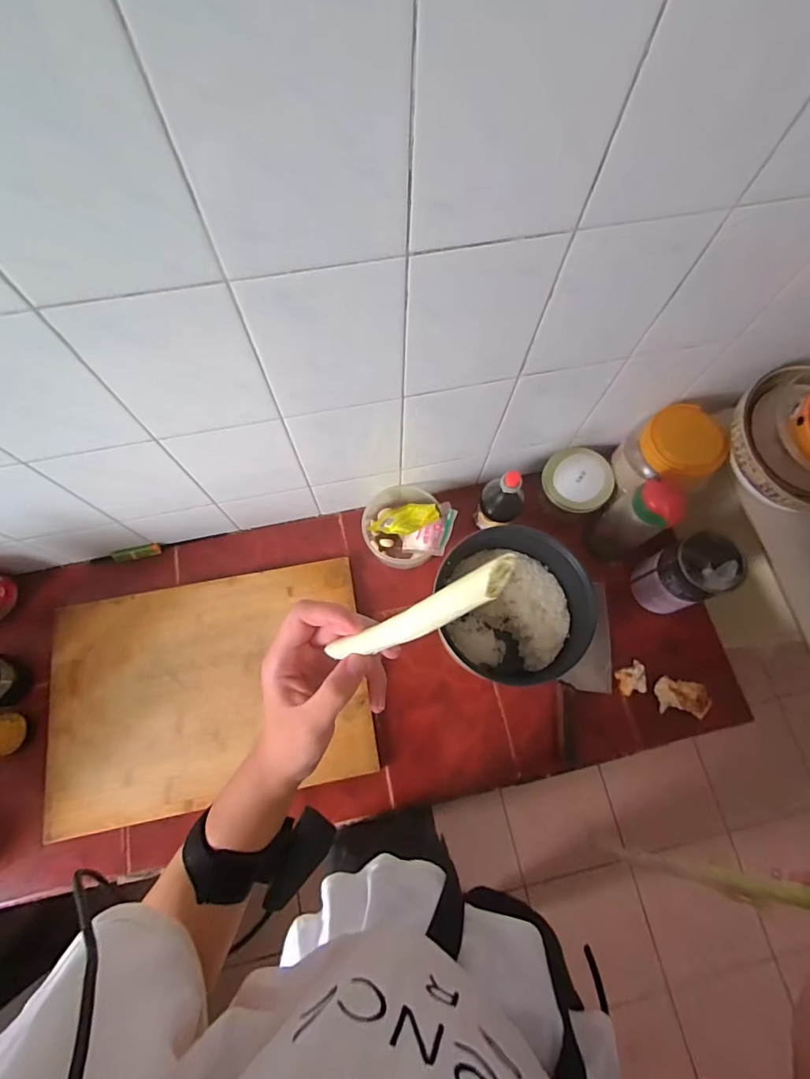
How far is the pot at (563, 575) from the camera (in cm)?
73.7
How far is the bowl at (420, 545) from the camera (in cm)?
80.6
